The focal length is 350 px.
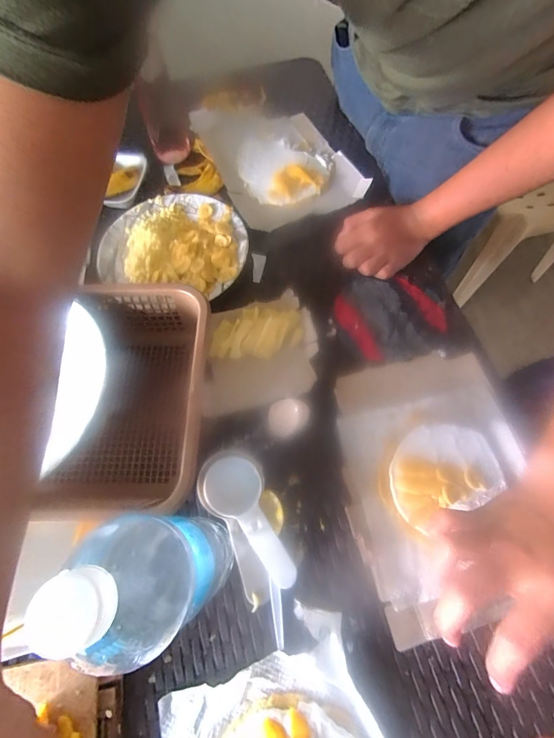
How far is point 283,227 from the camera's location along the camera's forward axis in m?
0.581

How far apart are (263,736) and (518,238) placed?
1370mm

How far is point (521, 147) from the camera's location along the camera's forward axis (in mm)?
387

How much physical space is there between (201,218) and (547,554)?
59.7 centimetres

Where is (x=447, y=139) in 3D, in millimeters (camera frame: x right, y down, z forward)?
(245, -331, 499)

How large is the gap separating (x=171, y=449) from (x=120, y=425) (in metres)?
0.077

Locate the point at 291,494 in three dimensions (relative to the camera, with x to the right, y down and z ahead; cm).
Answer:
(1.7, 14.8, 40.8)

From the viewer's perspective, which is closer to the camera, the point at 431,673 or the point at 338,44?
the point at 431,673

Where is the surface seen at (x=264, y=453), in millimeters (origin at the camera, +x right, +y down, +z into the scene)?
(-15, 104, 427)

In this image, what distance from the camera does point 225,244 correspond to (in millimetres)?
541

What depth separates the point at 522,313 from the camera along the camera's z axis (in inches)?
59.24

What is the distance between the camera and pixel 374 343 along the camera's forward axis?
1.567 ft

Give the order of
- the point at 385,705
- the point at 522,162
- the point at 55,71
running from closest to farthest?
the point at 55,71 < the point at 385,705 < the point at 522,162

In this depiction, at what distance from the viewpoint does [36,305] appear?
0.208 metres

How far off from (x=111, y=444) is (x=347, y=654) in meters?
0.352

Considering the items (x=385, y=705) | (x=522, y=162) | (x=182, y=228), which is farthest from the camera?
(x=182, y=228)

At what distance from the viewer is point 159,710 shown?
0.345 m

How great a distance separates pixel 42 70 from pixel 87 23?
0.128 feet

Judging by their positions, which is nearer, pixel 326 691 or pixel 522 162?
pixel 326 691

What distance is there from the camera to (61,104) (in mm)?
196

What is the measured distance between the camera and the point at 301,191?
0.614 meters

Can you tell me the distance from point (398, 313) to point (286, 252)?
20.3cm

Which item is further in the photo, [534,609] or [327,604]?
[327,604]
